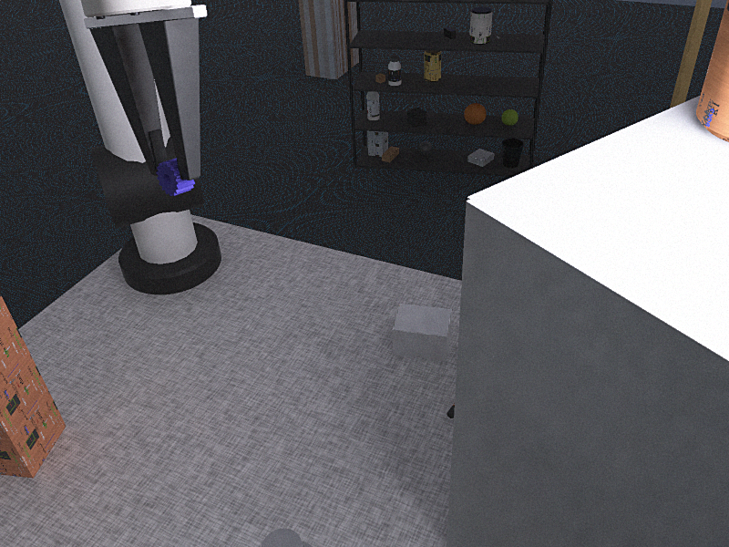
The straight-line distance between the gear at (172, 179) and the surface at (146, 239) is 52.0cm.
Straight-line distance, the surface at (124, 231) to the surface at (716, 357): 232.9cm.
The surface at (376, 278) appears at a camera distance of 91.9cm.
